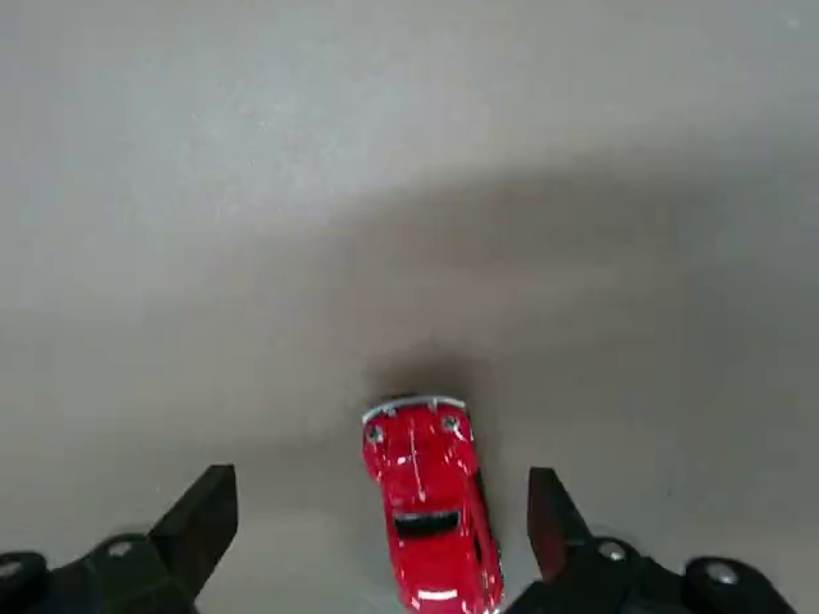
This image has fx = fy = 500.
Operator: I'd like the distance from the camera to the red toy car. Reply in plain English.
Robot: Close to 19.3 cm.
